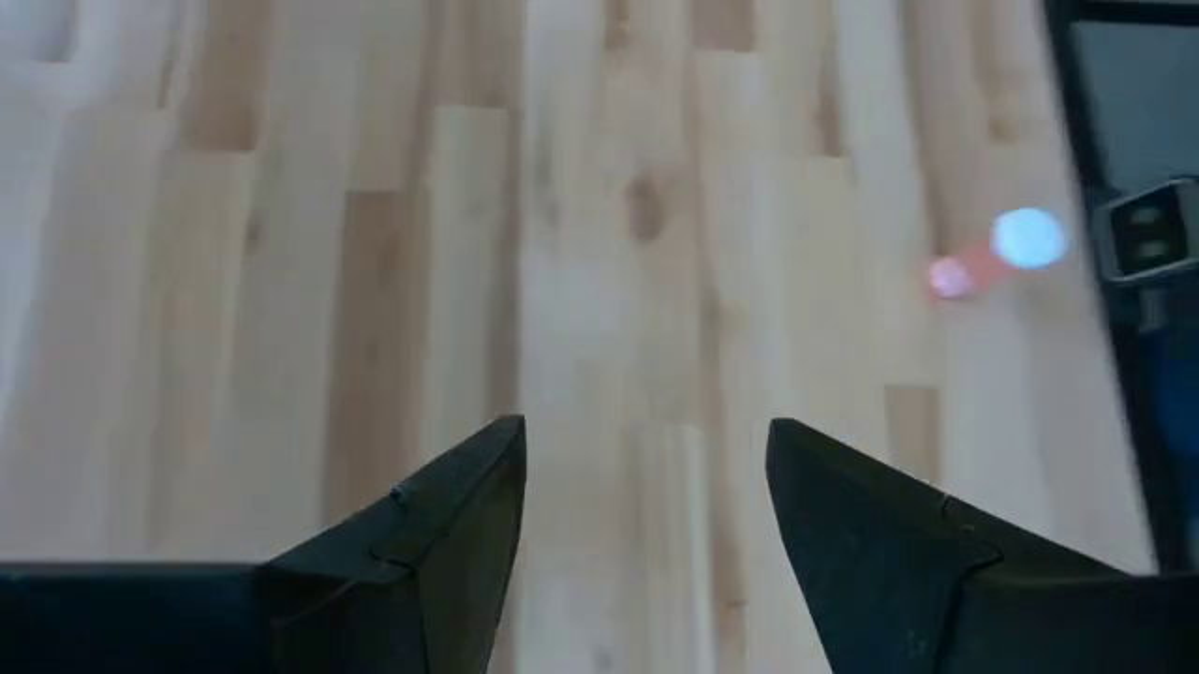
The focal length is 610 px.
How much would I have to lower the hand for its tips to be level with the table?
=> The drop is 7.1 in.
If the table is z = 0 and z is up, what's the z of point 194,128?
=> Its height is 0.0 in.
